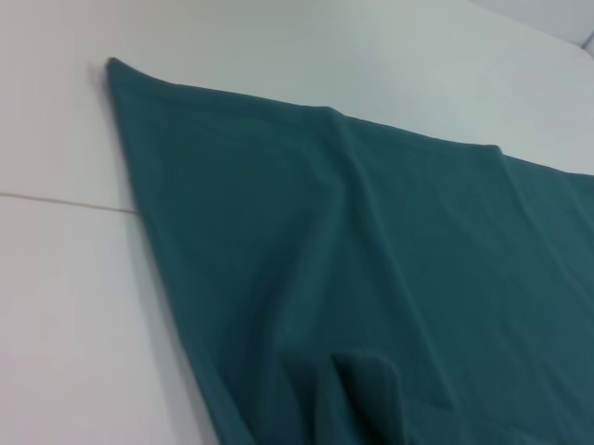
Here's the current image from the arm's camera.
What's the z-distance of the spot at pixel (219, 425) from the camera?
244 millimetres.
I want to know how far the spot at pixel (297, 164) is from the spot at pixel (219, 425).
210 millimetres.
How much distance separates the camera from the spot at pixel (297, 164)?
406 millimetres.
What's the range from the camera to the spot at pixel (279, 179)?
386 millimetres.
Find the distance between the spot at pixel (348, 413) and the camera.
269 millimetres.
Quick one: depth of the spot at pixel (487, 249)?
437 millimetres.
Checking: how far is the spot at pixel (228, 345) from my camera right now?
274 millimetres.
